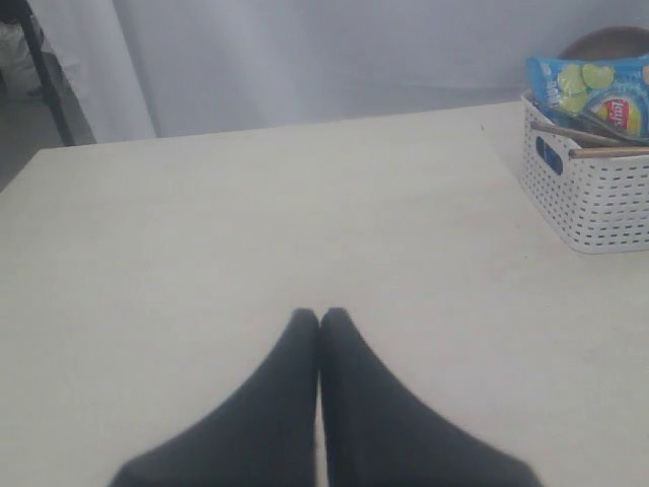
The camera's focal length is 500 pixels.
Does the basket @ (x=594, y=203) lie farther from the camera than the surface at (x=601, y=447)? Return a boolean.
true
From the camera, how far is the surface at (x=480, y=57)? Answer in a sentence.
The depth is 757 millimetres.
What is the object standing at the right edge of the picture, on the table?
It is a plastic basket with small holes in its sides, holding a few items.
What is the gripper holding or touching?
The gripper doesn't appear to be holding anything.
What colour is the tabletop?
The tabletop is a pale cream or beige colour.
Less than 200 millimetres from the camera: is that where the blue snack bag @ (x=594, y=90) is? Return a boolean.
false
